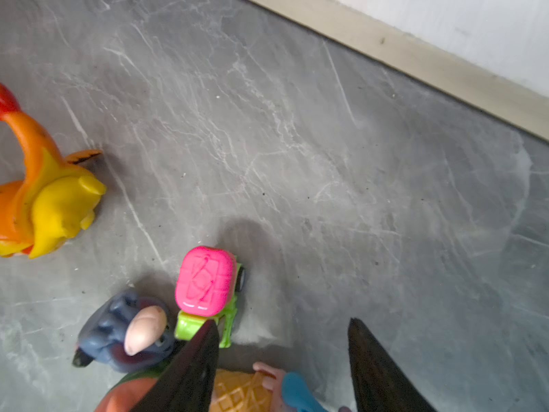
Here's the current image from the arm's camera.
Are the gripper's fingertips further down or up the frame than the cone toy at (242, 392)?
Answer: up
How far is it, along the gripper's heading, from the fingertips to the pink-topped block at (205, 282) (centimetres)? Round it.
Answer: about 2cm
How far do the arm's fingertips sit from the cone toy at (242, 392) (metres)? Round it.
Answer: about 0.04m
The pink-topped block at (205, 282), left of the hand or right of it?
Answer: left
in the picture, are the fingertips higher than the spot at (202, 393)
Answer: yes
